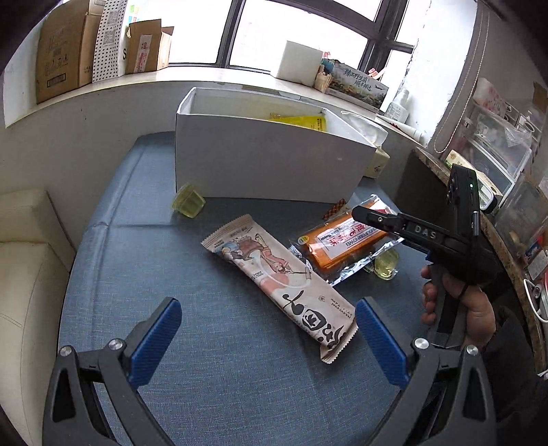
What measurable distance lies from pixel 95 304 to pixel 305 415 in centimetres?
22.3

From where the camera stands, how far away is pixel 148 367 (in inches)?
2.51

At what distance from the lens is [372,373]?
0.169 m

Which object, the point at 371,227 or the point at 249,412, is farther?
the point at 371,227

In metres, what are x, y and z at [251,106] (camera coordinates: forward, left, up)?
(0.366, 0.038, 0.267)

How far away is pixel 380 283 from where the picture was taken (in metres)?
0.257

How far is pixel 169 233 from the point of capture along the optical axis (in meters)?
0.229

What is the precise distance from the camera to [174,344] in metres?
0.152

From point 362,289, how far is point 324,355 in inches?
4.51

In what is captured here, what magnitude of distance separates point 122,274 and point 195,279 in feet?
0.266

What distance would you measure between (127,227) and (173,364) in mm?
171

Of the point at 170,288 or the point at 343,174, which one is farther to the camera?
the point at 343,174

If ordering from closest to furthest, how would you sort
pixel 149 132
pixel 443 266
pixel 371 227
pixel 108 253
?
1. pixel 443 266
2. pixel 108 253
3. pixel 371 227
4. pixel 149 132

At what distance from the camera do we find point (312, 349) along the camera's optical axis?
0.589 feet

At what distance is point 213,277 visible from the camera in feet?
0.681

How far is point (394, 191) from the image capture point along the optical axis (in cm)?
73.5

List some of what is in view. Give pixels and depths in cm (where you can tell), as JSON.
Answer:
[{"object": "orange biscuit pack", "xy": [346, 244], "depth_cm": 23.2}, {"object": "yellow snack bag", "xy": [298, 121]}, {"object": "long beige snack packet", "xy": [284, 278], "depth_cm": 20.1}, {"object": "blue table", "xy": [144, 268], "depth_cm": 19.1}, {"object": "cream sofa", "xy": [24, 261]}, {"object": "white box", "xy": [264, 165], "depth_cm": 26.6}]

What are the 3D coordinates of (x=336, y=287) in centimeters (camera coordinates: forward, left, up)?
(23.6, -7.8, -5.9)
